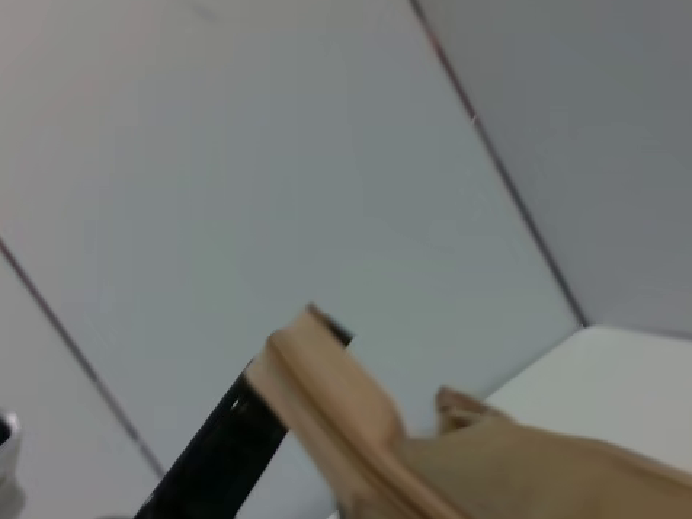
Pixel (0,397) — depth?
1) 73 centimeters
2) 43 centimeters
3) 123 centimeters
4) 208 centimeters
1
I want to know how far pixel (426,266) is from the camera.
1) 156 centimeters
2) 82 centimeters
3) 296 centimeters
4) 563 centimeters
2
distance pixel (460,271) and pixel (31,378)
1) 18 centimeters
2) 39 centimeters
2
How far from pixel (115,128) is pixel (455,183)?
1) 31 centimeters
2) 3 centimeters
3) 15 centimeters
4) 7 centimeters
1
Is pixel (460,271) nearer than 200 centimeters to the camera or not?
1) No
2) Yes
2
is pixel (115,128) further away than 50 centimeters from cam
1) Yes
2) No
1
